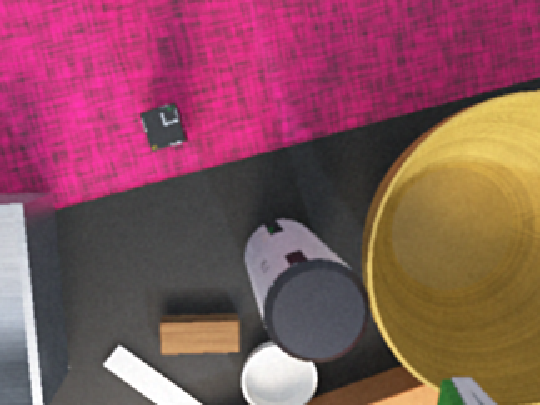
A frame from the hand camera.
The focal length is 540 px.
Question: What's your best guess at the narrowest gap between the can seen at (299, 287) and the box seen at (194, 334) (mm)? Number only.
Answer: 27

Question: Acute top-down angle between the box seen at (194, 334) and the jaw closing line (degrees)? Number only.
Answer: 1

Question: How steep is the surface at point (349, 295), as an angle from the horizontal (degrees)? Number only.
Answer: 1

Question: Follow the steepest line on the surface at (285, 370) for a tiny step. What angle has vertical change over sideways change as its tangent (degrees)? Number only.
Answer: 0

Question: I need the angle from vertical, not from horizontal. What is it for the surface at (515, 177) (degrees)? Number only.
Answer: 38

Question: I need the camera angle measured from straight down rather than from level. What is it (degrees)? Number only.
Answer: 10

